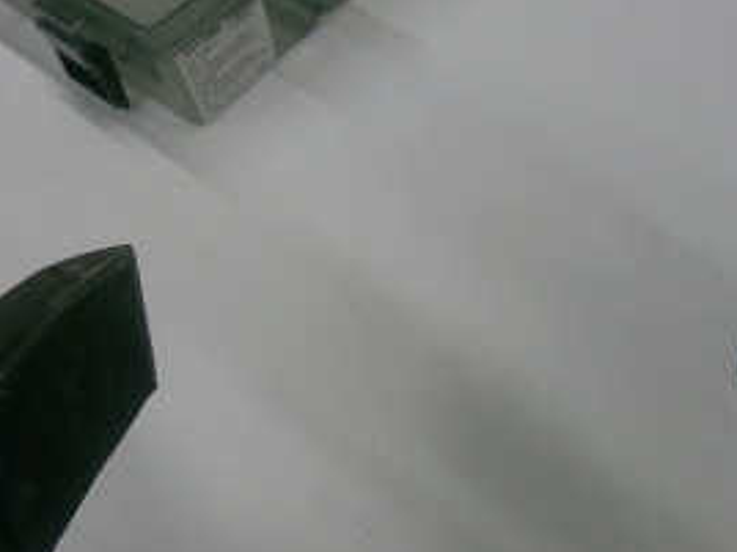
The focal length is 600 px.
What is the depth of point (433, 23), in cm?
21.6
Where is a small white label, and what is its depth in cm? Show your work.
Position in the image: (226, 56)
Opposite edges: (190, 89), (269, 24)
Apparent size = √((269 − 190)² + (89 − 24)²) = 102 px
Real size ≈ 3.3 cm
Depth = focal length × real size / apparent size = 600 × 3.3 / 102 = 19.4 cm
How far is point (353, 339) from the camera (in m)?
0.162
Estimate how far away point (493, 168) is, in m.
0.185
